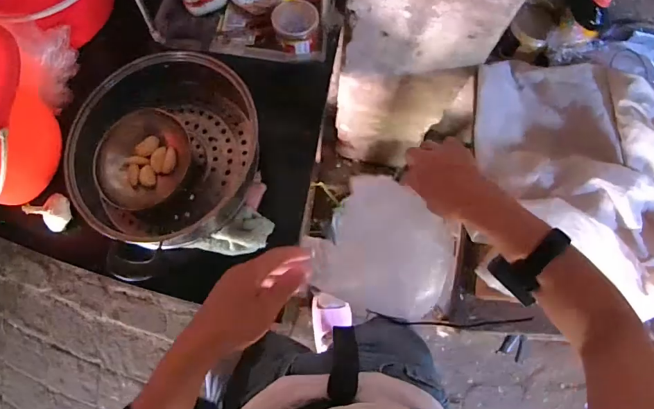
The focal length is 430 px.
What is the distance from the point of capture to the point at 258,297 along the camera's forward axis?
1.271 feet

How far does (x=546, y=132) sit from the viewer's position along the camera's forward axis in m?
0.66

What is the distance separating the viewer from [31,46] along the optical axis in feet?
1.52

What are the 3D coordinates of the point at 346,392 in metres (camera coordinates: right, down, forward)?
(0.022, 0.197, 0.417)

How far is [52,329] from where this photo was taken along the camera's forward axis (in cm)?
119.7

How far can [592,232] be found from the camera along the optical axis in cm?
55.8

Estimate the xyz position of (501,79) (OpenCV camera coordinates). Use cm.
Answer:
(30.6, -21.0, 67.8)

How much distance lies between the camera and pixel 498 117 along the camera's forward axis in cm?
66.9

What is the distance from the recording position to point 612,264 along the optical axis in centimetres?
55.8

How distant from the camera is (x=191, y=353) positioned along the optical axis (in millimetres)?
343

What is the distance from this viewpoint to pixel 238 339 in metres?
0.37
